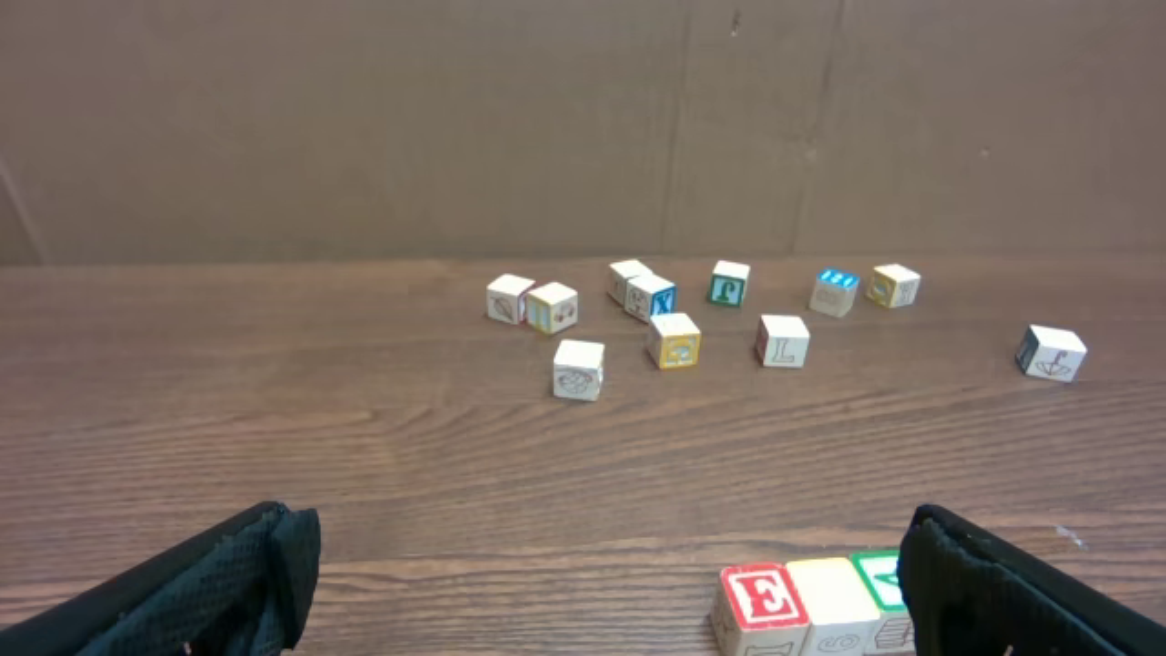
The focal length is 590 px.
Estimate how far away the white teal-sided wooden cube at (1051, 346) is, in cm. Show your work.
Actual size ≈ 3.9 cm
Edges: (1046, 378), (1055, 328)
Size in pixels = √((1055 − 1046)² + (378 − 328)²) = 51 px
Depth = focal length × actual size ÷ size in pixels = 590 × 3.9 ÷ 51 = 45.1 cm
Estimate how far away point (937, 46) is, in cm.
55.8
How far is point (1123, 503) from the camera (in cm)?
33.8
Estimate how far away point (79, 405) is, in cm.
38.5
